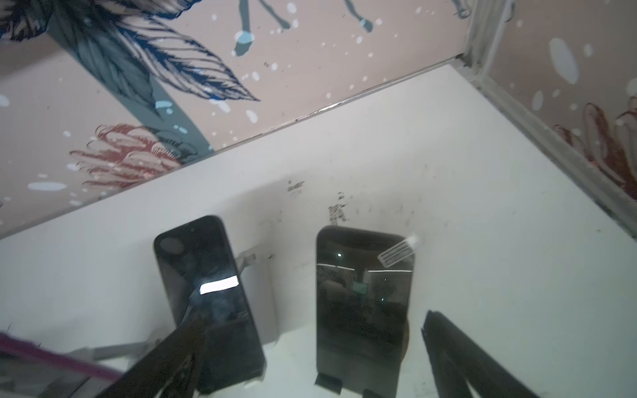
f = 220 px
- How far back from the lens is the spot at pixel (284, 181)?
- ~38.3 cm
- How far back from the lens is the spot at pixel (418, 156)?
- ~33.9 cm
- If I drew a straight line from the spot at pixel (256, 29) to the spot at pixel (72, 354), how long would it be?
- ~43.1 cm
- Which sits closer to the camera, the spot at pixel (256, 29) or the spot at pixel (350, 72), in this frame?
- the spot at pixel (256, 29)
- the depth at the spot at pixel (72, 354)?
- ~19.4 cm
